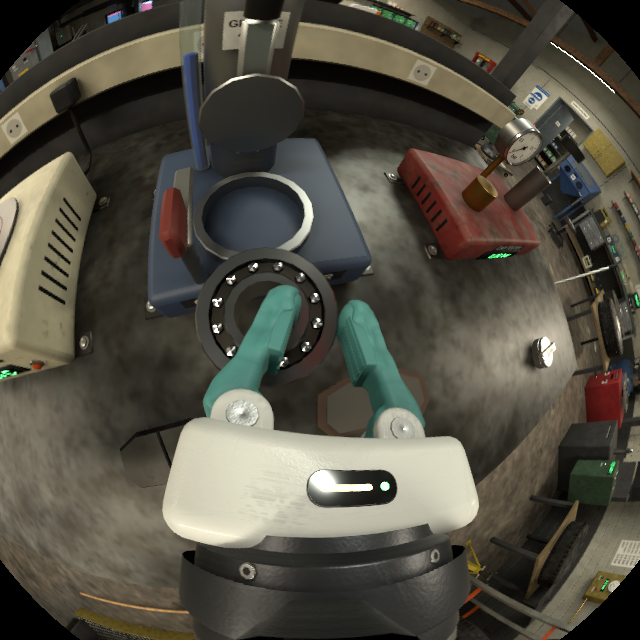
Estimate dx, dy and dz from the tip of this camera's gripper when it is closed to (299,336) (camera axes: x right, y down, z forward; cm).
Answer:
(-0.9, 1.2, -0.9)

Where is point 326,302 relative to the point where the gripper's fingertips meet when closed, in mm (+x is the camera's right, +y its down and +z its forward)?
(4, -5, -2)

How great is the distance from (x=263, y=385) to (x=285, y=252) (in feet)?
0.223

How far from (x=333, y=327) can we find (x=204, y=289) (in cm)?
6.7

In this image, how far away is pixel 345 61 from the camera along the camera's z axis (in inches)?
9.09

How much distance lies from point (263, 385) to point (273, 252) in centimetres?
6.7

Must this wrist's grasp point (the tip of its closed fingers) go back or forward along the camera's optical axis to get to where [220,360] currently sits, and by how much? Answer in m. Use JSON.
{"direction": "back", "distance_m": 0.020}

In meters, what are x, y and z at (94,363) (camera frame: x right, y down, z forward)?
(-0.232, 0.045, 0.168)

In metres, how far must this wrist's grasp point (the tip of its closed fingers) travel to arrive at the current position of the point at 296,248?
0.080

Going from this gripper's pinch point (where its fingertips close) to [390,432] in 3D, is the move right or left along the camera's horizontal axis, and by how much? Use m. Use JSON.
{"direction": "right", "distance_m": 0.023}

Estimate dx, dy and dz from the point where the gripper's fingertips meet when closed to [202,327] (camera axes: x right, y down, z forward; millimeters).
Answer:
(-55, 8, -18)

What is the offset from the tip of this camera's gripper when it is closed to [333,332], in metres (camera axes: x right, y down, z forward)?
(0.007, 0.010, -0.005)

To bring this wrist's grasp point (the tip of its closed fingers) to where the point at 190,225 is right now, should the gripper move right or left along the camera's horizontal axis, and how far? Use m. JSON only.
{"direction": "left", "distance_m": 0.075}

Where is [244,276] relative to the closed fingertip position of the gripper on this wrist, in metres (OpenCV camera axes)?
(-0.038, -0.018, -0.005)

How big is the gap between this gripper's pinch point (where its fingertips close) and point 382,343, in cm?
3.7

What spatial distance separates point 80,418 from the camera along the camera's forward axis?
14.6 cm

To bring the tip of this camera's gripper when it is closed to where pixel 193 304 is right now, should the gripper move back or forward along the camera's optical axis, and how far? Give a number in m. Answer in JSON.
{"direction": "forward", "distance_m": 0.058}

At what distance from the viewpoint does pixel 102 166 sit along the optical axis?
225 millimetres

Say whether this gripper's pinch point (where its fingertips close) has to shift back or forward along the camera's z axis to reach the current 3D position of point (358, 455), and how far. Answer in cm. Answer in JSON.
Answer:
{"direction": "back", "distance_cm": 7.8}

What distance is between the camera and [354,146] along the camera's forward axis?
33.5cm
